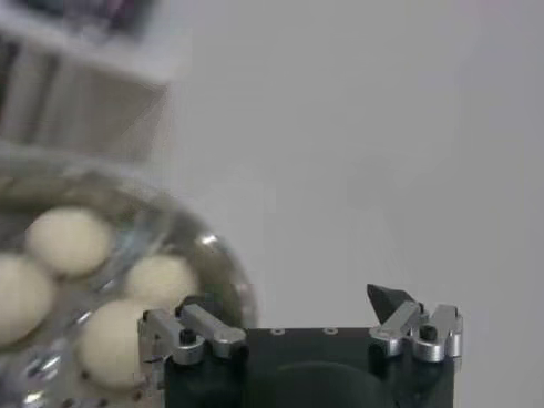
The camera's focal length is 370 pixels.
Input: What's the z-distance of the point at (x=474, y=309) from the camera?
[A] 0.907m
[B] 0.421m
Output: B
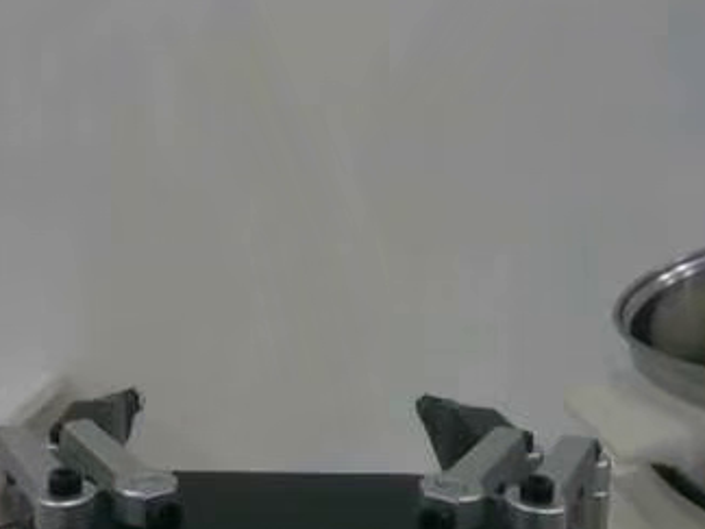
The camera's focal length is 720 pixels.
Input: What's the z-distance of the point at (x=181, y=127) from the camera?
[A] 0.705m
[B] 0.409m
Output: A
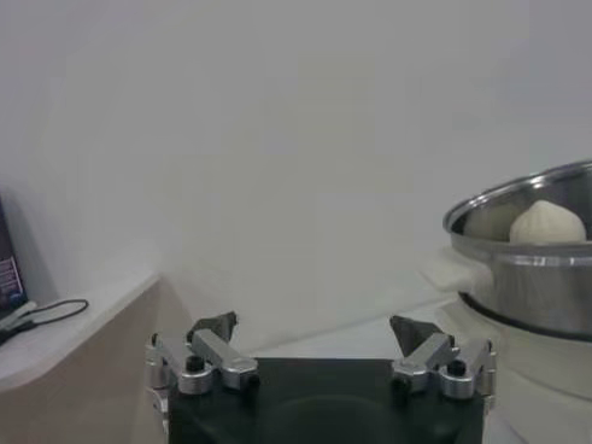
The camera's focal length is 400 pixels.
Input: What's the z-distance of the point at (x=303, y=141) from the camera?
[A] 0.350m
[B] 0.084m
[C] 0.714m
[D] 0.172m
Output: C
